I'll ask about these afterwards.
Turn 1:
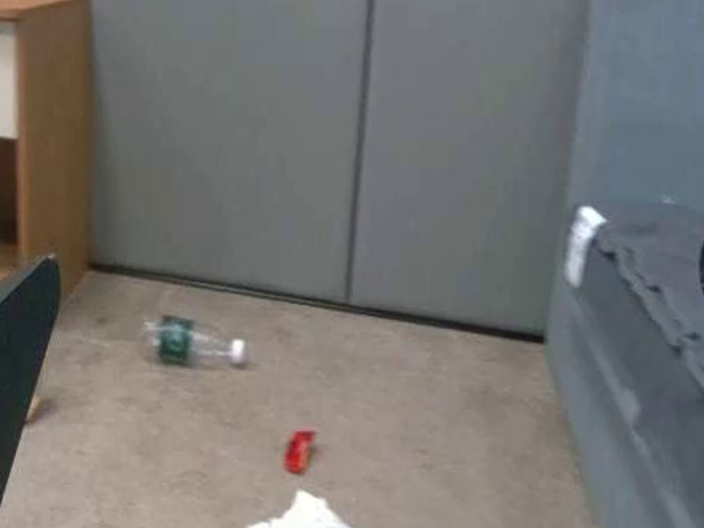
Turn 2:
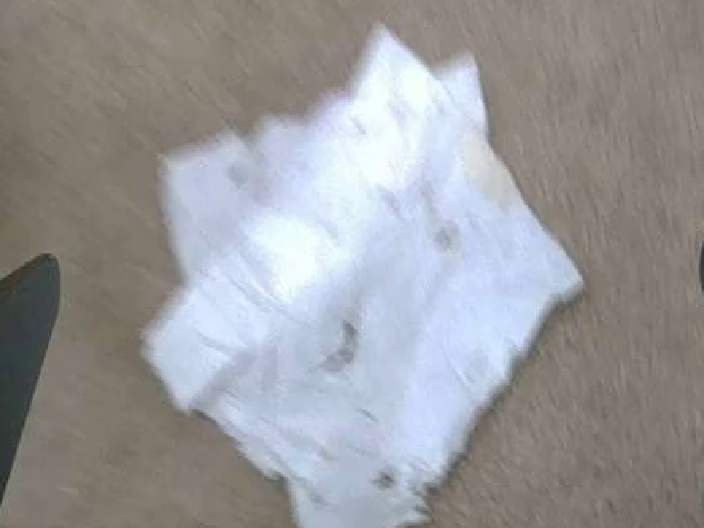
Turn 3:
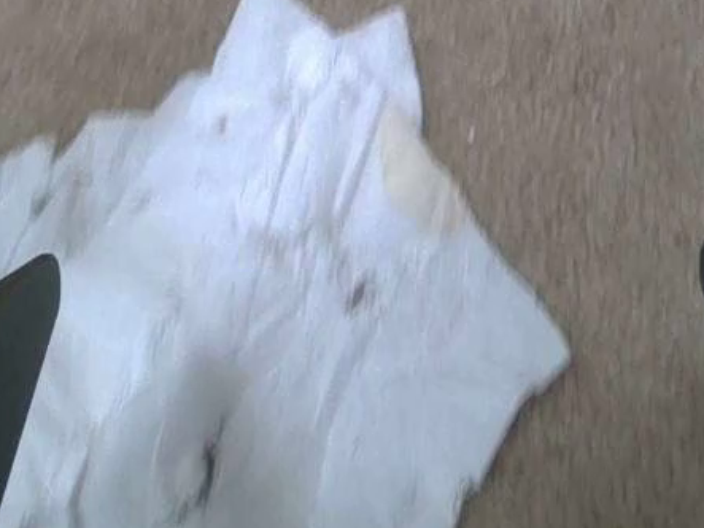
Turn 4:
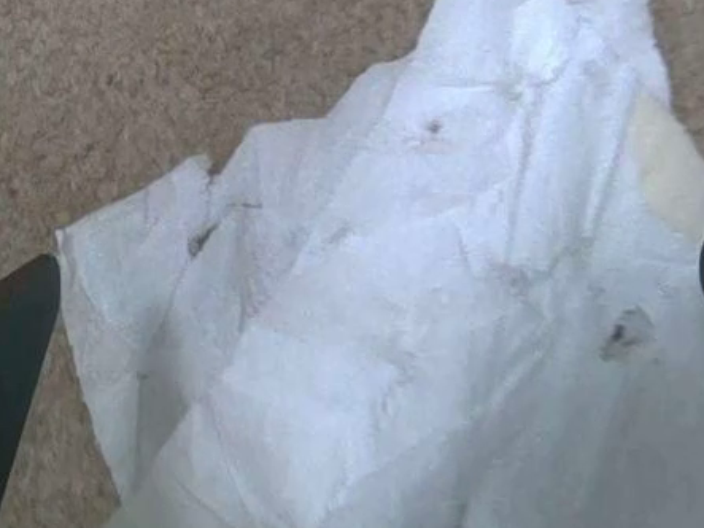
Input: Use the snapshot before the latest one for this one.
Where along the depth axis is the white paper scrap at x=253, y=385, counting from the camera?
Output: 0.17 m.
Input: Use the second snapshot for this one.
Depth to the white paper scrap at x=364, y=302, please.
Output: 0.26 m.
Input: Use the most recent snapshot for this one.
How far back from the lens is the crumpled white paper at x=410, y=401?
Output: 0.13 m.
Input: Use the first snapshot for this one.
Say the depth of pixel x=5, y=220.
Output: 1.60 m.
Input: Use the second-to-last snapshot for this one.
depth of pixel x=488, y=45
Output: 0.21 m.
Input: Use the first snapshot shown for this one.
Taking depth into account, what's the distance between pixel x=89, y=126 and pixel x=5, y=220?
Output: 0.25 m.
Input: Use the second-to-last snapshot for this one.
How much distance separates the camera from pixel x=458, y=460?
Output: 0.17 m.
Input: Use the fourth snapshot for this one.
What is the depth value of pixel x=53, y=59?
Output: 0.16 m.
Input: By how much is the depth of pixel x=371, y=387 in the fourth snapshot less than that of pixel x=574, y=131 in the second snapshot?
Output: 0.16 m.
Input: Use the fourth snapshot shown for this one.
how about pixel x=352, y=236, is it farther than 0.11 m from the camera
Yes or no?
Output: Yes.
